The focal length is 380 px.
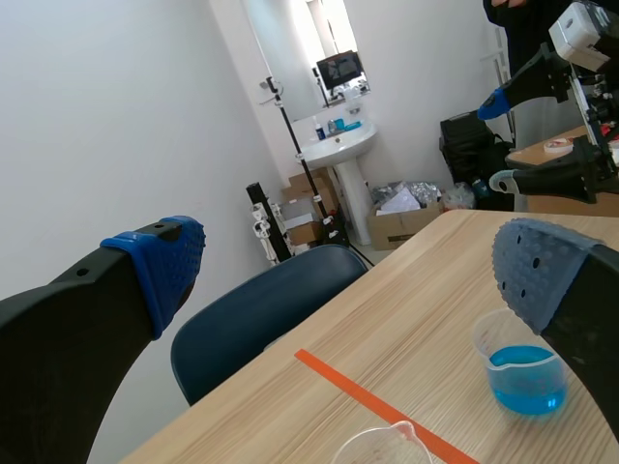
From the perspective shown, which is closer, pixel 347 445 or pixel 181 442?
pixel 347 445

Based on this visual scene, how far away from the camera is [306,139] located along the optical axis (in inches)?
105.84

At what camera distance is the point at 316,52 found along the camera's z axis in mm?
3462

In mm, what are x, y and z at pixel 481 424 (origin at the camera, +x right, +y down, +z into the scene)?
(186, 206, 417)

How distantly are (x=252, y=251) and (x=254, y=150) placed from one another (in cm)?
72.4

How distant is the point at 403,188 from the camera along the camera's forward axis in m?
2.54

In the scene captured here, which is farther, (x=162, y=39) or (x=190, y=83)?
(x=190, y=83)

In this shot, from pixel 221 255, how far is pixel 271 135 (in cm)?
118.4

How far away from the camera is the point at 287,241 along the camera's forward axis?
7.477ft

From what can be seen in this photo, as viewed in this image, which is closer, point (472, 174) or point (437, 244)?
point (437, 244)

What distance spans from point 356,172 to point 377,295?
190.1cm

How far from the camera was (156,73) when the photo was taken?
167.3 cm

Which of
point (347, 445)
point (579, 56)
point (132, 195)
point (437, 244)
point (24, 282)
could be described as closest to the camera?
point (579, 56)

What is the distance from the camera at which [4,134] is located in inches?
40.31

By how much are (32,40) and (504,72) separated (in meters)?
2.30

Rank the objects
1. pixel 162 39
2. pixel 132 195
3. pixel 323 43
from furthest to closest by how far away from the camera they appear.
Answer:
pixel 323 43 → pixel 162 39 → pixel 132 195

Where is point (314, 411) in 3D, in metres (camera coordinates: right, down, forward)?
(0.003, 0.237, 0.519)

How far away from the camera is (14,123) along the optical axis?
1.06 metres

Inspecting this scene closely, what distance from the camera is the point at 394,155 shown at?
2.60m

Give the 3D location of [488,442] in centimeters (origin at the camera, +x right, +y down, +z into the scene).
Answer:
(18.6, 21.5, 39.7)

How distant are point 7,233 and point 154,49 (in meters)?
1.11

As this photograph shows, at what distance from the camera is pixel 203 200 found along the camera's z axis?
179.0cm

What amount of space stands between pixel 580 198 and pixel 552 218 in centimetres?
47.9
